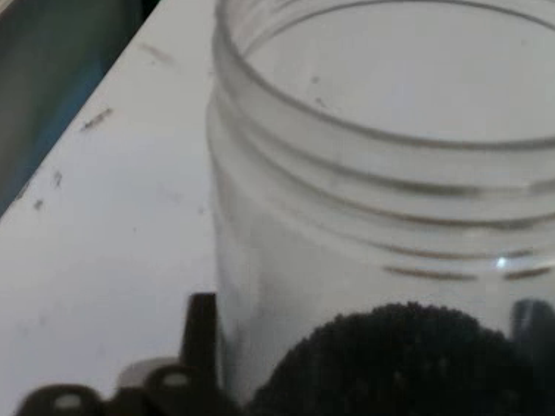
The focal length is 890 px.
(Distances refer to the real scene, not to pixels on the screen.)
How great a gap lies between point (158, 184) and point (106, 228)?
30mm

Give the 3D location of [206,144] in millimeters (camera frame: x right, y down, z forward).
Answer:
(-30, -27, 372)

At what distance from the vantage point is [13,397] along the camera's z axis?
0.284 m

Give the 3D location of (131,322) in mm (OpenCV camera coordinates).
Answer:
(-50, 40, 306)

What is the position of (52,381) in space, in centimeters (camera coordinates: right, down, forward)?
(-7.3, 5.7, 28.8)

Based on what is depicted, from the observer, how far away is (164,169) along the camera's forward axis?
0.361 meters

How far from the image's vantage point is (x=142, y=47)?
418mm

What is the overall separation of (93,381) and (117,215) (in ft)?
0.248

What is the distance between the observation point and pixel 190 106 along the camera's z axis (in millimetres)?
390

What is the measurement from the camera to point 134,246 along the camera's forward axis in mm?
331

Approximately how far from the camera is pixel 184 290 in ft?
1.040

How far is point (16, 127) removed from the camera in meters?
0.757

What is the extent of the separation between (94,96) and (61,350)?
13.6cm

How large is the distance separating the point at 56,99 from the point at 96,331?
21.71 inches

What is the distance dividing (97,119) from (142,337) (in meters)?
0.118

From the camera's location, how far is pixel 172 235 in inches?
13.20

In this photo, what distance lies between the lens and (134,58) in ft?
1.354
